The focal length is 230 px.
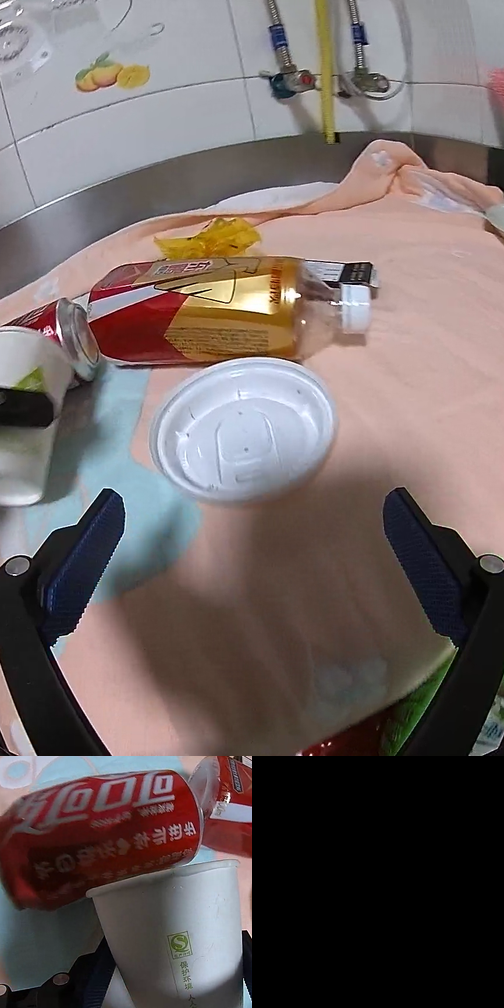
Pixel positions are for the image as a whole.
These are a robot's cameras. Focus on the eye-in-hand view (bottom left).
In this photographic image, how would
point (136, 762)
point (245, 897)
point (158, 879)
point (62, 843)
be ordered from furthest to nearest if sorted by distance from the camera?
point (136, 762) → point (245, 897) → point (62, 843) → point (158, 879)

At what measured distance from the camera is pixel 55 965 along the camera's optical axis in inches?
5.24

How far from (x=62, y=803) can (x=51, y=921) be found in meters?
0.077

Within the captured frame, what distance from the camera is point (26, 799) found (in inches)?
4.01

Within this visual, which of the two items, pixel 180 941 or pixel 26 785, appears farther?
pixel 26 785

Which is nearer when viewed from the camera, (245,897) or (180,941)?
(180,941)

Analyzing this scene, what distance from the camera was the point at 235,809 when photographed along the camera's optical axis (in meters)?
0.125

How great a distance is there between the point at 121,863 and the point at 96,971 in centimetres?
4.8

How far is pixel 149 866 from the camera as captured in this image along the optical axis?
0.350 ft

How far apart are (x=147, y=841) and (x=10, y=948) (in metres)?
0.111

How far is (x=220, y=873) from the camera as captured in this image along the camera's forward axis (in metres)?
0.074

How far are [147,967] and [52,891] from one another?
0.053 m

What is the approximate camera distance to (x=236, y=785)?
0.407ft

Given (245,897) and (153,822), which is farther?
(245,897)

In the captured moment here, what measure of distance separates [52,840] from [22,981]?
94 mm

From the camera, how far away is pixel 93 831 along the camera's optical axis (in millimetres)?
98

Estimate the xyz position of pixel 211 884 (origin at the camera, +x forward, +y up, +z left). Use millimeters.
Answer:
(73, -1, -29)

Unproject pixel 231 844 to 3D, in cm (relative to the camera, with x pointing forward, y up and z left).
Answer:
(15.2, 2.8, -7.6)

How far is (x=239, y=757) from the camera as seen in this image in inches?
8.34

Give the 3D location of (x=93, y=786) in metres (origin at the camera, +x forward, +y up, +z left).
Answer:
(0.106, 0.047, 0.018)

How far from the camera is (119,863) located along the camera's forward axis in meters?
0.103

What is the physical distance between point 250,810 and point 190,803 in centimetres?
5.1

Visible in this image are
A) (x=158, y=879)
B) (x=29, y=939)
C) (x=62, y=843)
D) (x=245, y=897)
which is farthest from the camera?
(x=245, y=897)
